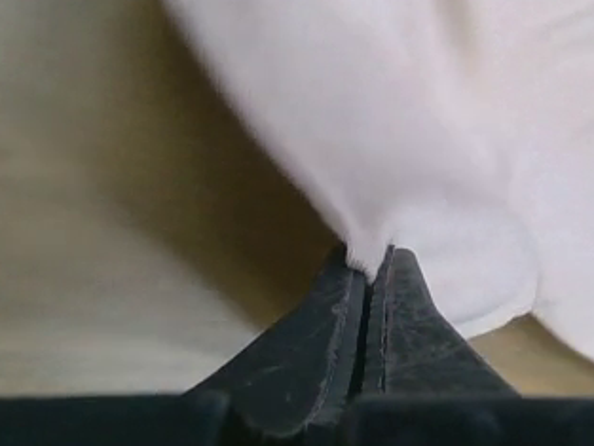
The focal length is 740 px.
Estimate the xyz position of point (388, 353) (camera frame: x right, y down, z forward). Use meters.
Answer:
(0.011, 0.016, 0.090)

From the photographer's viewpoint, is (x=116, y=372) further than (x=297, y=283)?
No

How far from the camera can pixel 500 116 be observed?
336mm

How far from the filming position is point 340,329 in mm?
100

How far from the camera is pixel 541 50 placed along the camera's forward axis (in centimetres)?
34.5

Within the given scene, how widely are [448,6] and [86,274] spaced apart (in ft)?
0.599

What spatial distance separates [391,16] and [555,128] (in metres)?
0.115

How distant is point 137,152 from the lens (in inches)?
10.59

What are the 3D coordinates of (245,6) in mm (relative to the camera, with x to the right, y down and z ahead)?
(-17, -73, 253)

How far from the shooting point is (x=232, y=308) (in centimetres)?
29.5

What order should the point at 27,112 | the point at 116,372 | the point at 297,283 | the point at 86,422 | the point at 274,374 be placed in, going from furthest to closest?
1. the point at 297,283
2. the point at 116,372
3. the point at 27,112
4. the point at 274,374
5. the point at 86,422

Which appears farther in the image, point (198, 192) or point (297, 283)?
point (297, 283)

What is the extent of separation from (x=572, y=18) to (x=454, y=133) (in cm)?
10.4

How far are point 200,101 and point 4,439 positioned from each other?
24.7cm

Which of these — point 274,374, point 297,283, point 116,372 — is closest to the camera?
point 274,374

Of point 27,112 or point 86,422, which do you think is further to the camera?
point 27,112

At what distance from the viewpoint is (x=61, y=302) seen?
0.871ft

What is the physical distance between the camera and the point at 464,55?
32.1cm

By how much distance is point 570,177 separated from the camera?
368 mm

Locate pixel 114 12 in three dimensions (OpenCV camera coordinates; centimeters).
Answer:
(-6.1, -7.1, 25.8)

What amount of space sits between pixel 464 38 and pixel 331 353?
25.8cm

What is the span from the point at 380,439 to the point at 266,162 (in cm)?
26.0

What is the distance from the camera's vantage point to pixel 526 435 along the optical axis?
0.033 metres
